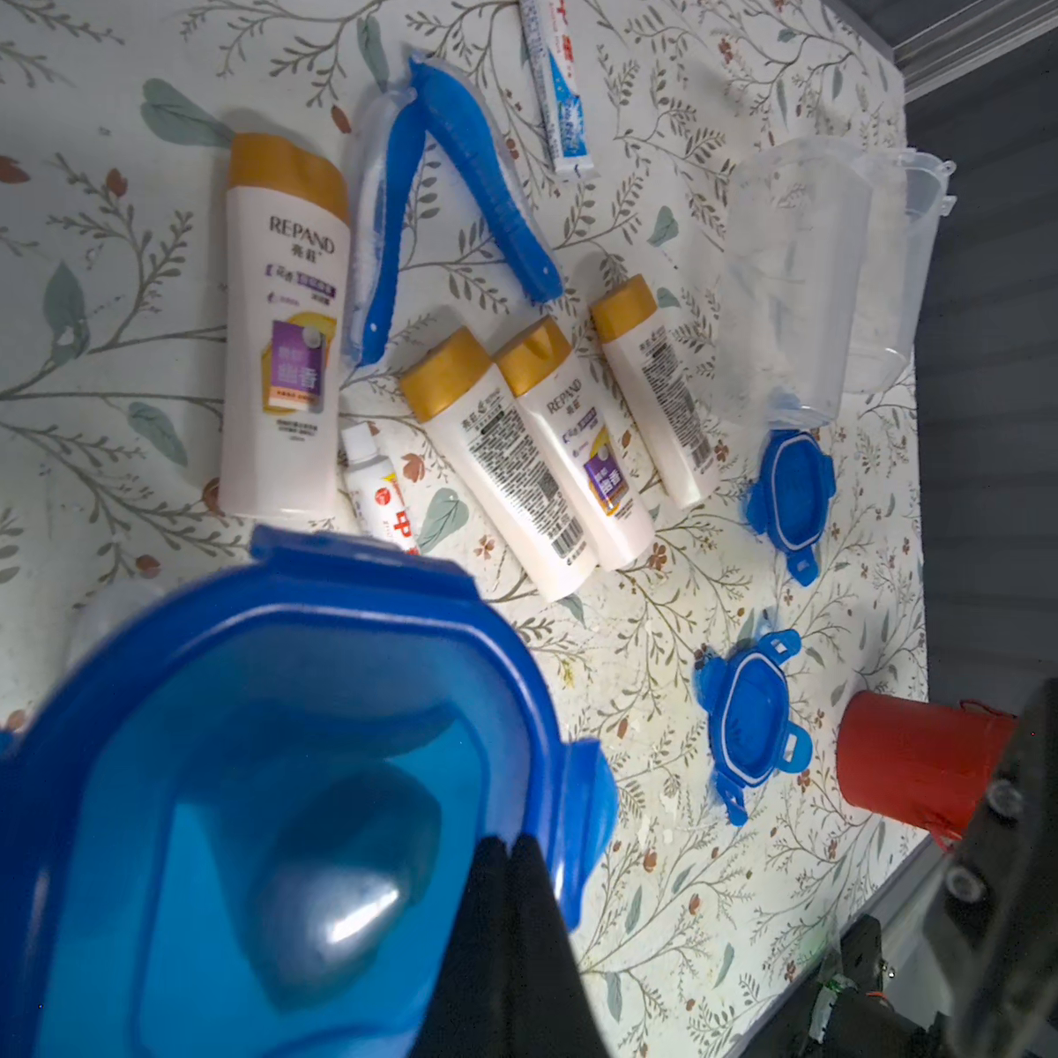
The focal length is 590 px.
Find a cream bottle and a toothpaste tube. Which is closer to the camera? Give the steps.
Cream bottle: at (458, 394), depth ≈ 23.9 cm
Toothpaste tube: at (558, 100), depth ≈ 28.5 cm
Depths: 23.9 < 28.5
Answer: cream bottle
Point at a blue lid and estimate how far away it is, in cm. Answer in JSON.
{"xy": [793, 490], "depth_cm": 43.7}
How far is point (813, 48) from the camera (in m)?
0.46
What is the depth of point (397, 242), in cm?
23.4
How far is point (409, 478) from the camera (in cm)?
25.2
